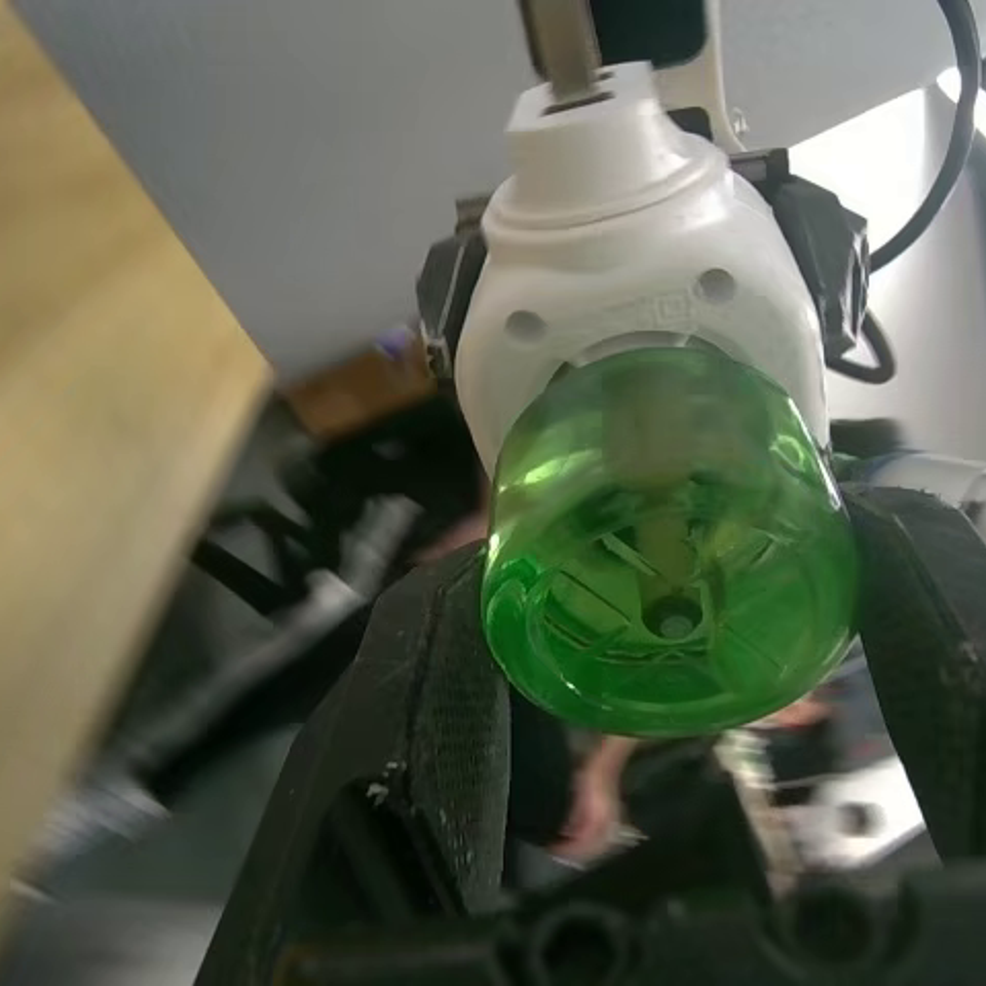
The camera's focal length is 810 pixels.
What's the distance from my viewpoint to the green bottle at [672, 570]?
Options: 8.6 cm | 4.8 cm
8.6 cm

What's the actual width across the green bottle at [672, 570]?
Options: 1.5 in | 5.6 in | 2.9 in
1.5 in

